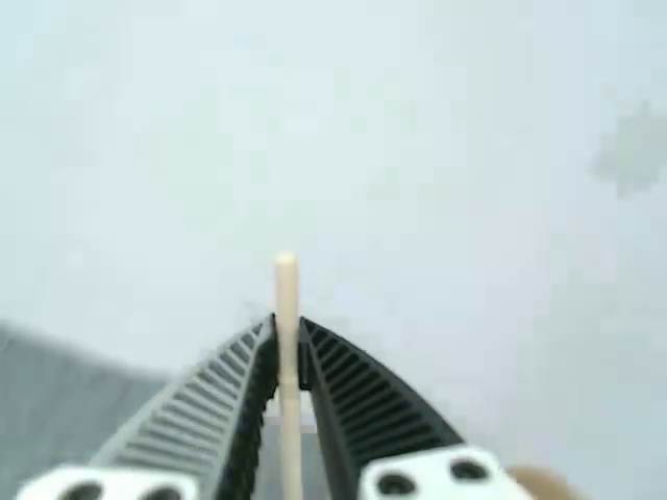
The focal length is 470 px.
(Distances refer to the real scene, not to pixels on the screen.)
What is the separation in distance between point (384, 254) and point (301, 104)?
0.14m

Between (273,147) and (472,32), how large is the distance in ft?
0.53

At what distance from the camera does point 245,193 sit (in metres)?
0.39

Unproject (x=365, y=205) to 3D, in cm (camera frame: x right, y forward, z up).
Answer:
(3.2, 38.6, 3.3)

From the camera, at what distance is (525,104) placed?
0.34 metres

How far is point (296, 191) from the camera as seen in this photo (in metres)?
0.38

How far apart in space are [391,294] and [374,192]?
0.10 meters

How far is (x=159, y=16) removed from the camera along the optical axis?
1.060ft

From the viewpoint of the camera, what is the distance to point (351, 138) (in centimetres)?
35.7

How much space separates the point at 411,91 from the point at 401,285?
167 millimetres

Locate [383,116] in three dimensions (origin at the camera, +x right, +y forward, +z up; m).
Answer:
(0.042, 0.348, 0.095)

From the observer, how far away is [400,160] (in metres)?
0.36

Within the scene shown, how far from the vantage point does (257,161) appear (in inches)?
14.67

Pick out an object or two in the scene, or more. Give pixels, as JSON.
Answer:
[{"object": "single wooden chopstick", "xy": [287, 279]}]

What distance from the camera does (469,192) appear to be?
1.226 ft
